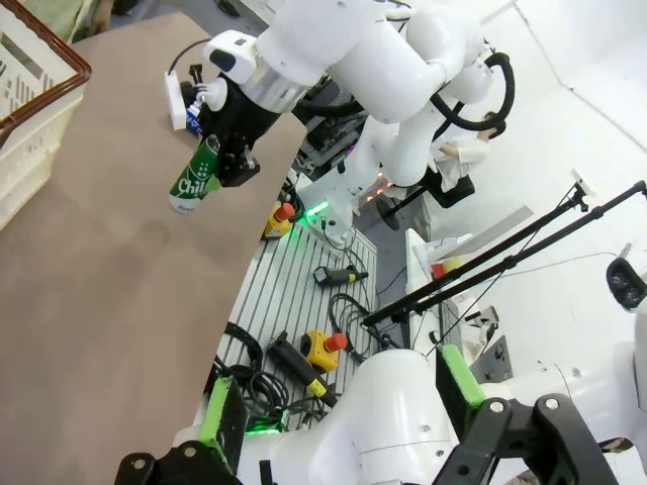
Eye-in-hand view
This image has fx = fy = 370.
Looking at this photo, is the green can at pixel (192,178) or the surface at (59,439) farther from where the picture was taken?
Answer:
green can at pixel (192,178)
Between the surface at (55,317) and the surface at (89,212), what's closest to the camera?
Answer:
surface at (55,317)
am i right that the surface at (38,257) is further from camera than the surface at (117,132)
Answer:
no
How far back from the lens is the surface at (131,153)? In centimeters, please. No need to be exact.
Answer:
59
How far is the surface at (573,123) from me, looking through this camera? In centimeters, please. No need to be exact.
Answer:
228
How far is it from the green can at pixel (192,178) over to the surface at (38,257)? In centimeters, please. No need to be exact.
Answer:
24
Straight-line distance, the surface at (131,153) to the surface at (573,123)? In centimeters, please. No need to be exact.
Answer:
300
